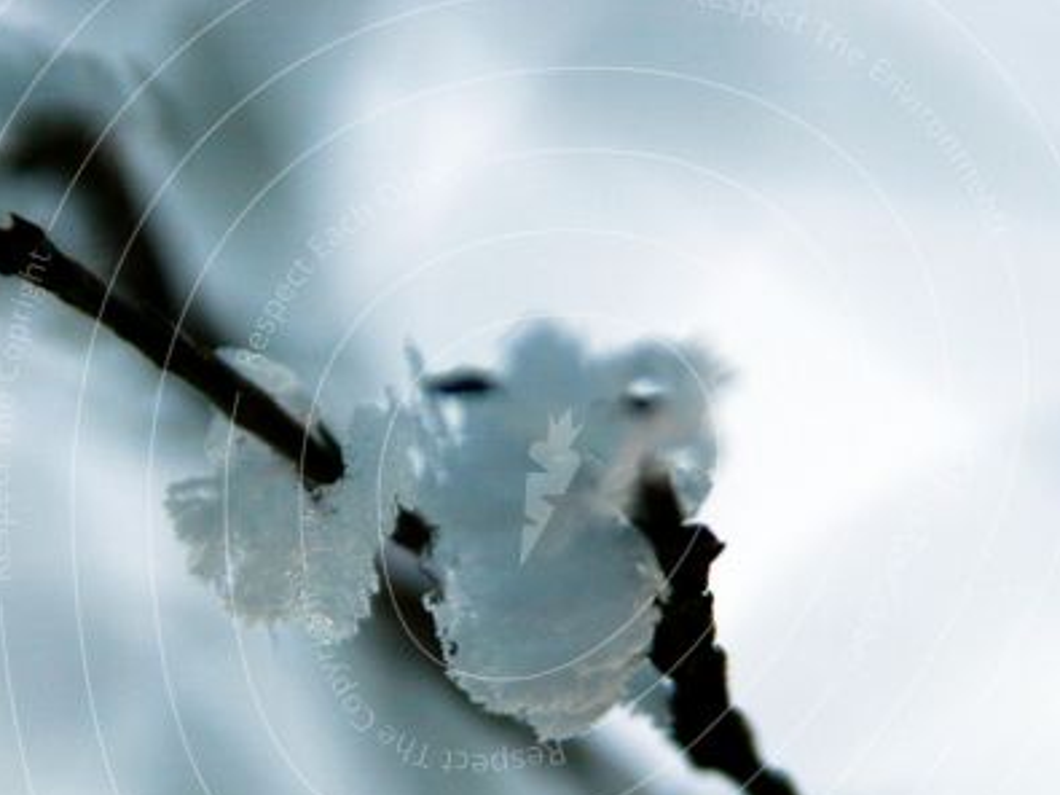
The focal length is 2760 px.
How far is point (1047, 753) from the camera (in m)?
0.163
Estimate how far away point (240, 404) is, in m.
0.158
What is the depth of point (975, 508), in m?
0.161
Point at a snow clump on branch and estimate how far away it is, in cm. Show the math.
Position in the image: (481, 508)
Endpoints: (186, 541), (707, 492)
Apparent size = sqrt((707 - 186)^2 + (541 - 492)^2) = 523 px
Actual size ≈ 3.0 cm
Distance from the camera = focal length * actual size / apparent size = 2760 * 3.0 / 523 = 15.8 cm
